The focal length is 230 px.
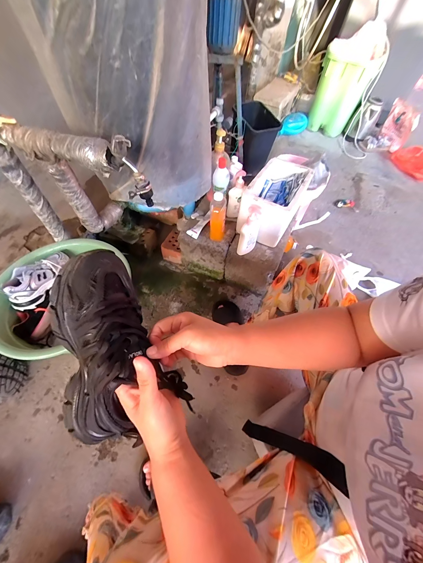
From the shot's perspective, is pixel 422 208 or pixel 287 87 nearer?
pixel 422 208

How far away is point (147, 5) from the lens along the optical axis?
16.88 inches

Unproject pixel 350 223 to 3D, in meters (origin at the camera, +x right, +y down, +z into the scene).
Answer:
(0.725, -0.306, 1.212)

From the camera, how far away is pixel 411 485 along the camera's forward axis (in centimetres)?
18.3

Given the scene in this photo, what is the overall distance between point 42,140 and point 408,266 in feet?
4.59

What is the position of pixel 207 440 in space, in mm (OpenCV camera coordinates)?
(-11, 475, 691)

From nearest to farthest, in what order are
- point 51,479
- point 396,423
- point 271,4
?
point 396,423 → point 51,479 → point 271,4

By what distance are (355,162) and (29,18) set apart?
1.52 m

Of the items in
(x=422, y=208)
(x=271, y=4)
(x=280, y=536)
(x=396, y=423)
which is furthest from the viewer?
(x=271, y=4)

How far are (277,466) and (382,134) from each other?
5.952ft

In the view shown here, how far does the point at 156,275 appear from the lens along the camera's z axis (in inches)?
40.62

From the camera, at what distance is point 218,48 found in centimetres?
104.5

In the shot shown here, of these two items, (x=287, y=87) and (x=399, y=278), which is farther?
(x=287, y=87)

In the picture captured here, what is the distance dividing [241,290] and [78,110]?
2.497ft

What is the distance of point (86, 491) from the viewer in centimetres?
60.9

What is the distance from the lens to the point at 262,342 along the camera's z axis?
29.2cm

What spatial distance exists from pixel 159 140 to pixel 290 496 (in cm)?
78.5

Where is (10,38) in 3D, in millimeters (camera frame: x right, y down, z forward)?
(-813, -985, 939)

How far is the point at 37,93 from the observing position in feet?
3.64

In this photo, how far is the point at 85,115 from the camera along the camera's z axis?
613mm

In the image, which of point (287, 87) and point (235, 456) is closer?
point (235, 456)

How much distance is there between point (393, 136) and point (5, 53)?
1975 mm

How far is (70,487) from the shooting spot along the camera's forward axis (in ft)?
2.01
